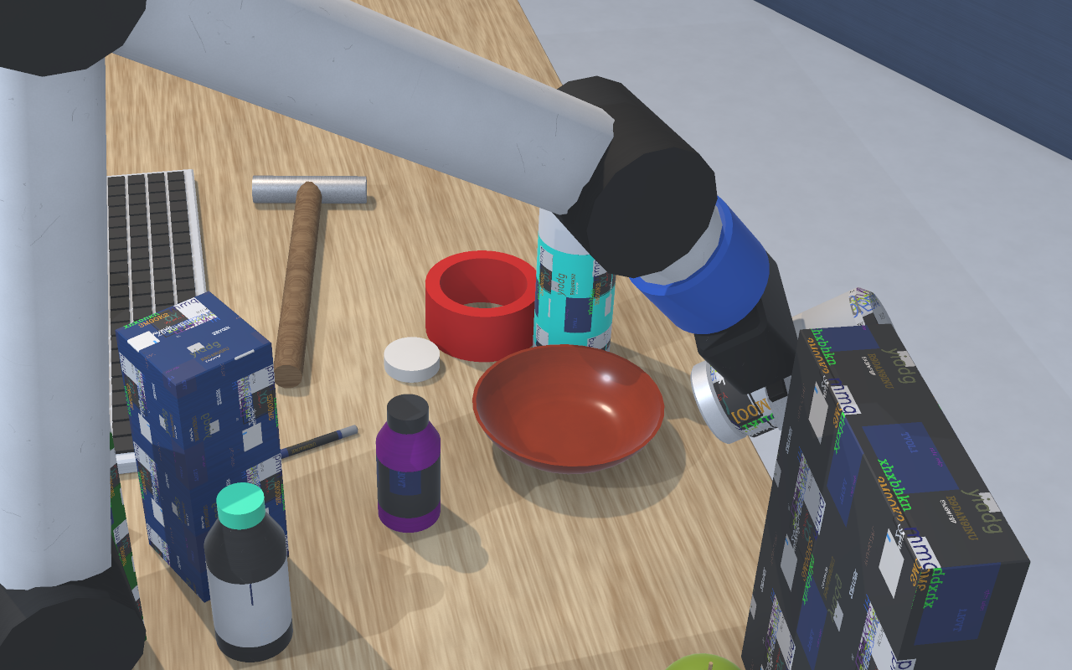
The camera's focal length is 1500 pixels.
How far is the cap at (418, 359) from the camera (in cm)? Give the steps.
True size ≈ 4.6 cm
Edges: (384, 359), (439, 359)
Size in pixels = 439 − 384 = 55 px
Depth = focal length × true size ÷ size in pixels = 1500 × 4.6 ÷ 55 = 125.5 cm
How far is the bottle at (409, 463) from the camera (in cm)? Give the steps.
True size ≈ 4.6 cm
Edges: (376, 463), (440, 463)
Size in pixels = 440 − 376 = 64 px
Depth = focal length × true size ÷ size in pixels = 1500 × 4.6 ÷ 64 = 107.8 cm
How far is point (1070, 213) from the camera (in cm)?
290.9
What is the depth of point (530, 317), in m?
1.287
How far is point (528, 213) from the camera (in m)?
1.483
